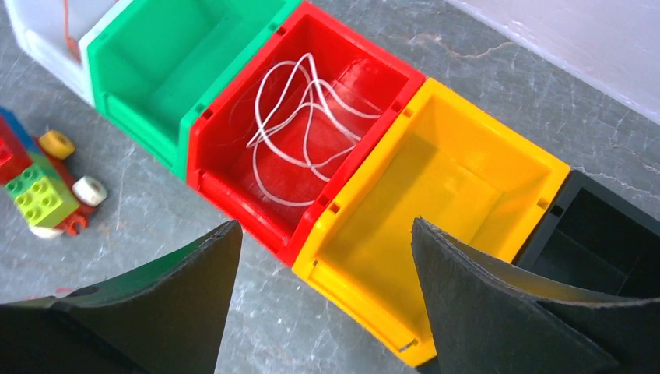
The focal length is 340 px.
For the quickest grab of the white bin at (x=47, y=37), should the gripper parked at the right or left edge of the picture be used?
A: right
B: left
B
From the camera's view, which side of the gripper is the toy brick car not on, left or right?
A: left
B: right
B
